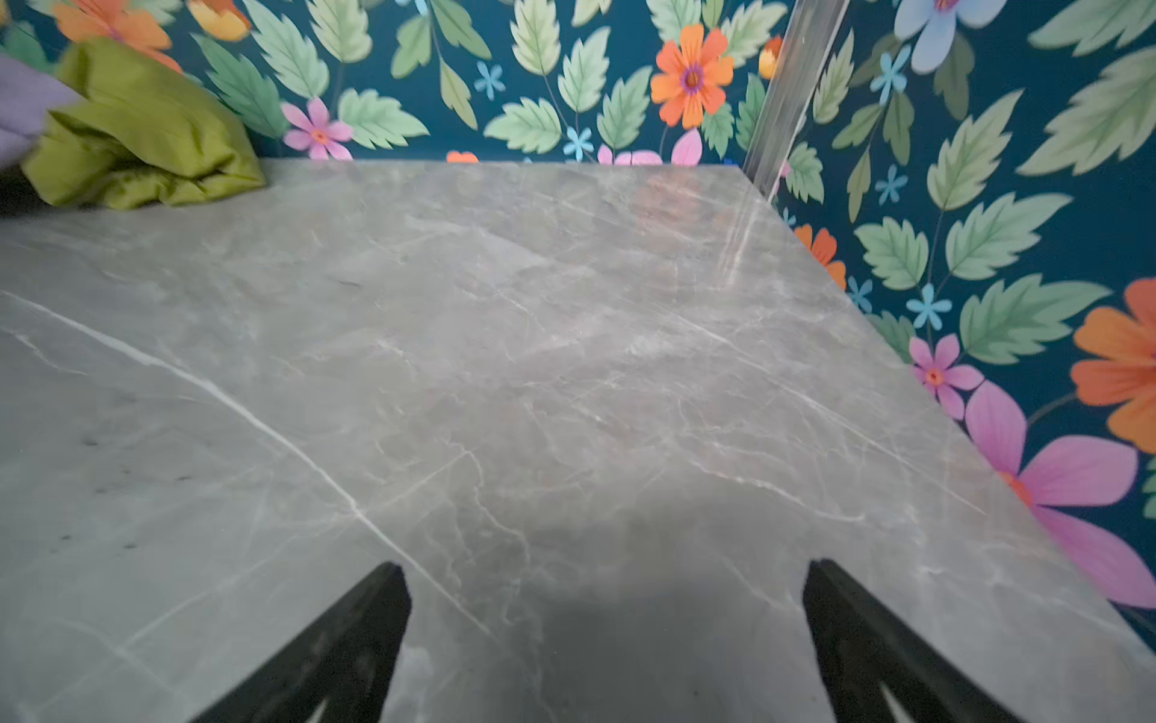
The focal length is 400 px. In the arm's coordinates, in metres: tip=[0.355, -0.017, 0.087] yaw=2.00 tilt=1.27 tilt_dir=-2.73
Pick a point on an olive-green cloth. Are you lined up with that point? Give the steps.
Olive-green cloth: at (146, 141)
Going straight down, the gripper lands at: (582, 659)
Error right in the image ≈ -0.315 m
Error up in the image ≈ 0.267 m
Image right, in the arm's axes = (cos(yaw), sin(yaw)) = (cos(2.00), sin(2.00)) = (-0.416, 0.909)
Image up, in the arm's axes = (-sin(yaw), cos(yaw)) = (-0.909, -0.416)
Move = error right · image right + error up · image up = -0.315 · (-0.416, 0.909) + 0.267 · (-0.909, -0.416) = (-0.112, -0.397) m
Goal = tip + move = (0.355, -0.017) + (-0.112, -0.397) = (0.243, -0.414) m
Distance to move = √((-0.112)² + (-0.397)²) = 0.412 m
Lined up (within 0.02 m)? 0.412 ≥ 0.02, so no
